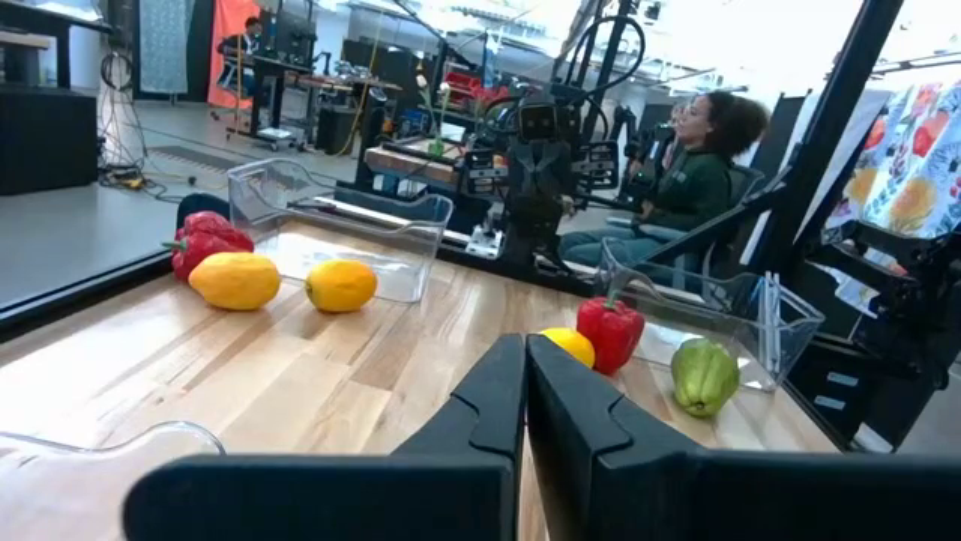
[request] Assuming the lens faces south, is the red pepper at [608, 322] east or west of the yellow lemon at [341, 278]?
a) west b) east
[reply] a) west
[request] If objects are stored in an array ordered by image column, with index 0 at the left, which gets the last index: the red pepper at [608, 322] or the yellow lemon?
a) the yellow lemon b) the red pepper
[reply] b) the red pepper
